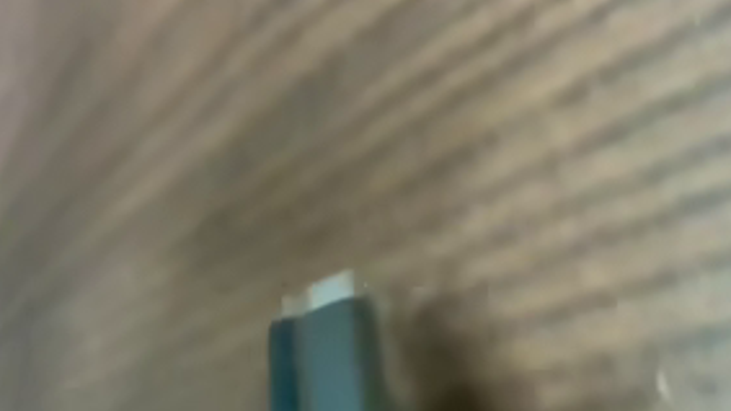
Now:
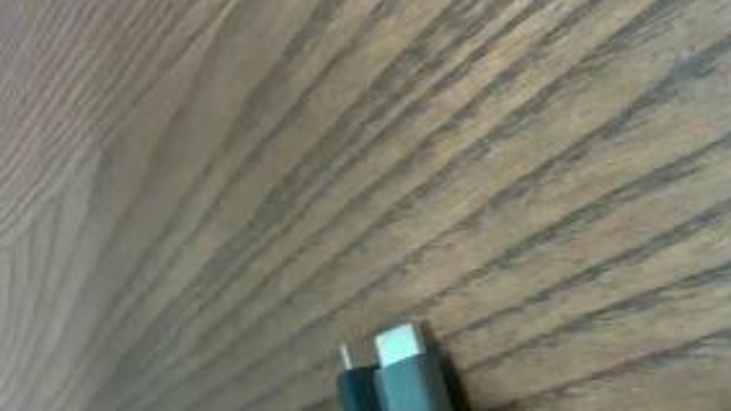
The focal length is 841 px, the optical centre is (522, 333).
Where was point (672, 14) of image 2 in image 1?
out of view
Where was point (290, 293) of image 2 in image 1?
[304, 190]
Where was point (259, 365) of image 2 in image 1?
[247, 275]
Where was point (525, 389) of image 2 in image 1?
[607, 284]
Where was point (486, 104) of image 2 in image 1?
out of view
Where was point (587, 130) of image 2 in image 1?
out of view
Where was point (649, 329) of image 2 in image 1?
out of view
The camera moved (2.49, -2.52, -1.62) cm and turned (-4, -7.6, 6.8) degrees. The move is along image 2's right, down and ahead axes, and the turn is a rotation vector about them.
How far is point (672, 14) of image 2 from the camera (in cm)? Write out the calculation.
In image 1: out of view, so can't triangulate
Estimated depth ~ 10.1 cm
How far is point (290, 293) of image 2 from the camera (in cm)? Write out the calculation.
In image 1: (304, 190)
Lens distortion: small
Corrected for the turn = (304, 190) rotated by (4, 7.6, -6.8) degrees = (399, 154)
Parallax in y = 154 - 293 = -139 px
Pixels from centre = 154 - 333 = -179 px
Depth = (focal length * move down - pixels from centre * move ahead) / parallax = (841 * (-2.52) - (-179) * (-1.62)) / (-139) = (-2119.32 - 289.98) / (-139) = -2409.3 / (-139) = 17.3 cm
